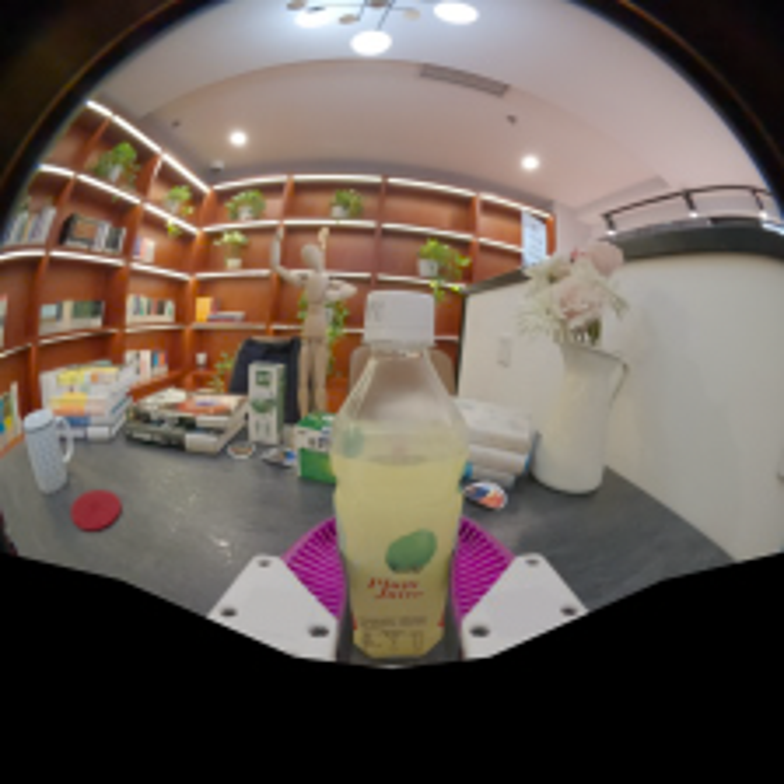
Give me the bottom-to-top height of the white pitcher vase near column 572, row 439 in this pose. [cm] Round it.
20

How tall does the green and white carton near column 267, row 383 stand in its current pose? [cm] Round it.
12

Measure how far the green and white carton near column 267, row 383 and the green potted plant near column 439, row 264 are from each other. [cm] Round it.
210

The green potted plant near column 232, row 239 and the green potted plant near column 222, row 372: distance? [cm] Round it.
113

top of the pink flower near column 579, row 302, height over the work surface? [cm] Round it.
29

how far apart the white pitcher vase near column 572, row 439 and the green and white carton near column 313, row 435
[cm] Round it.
36

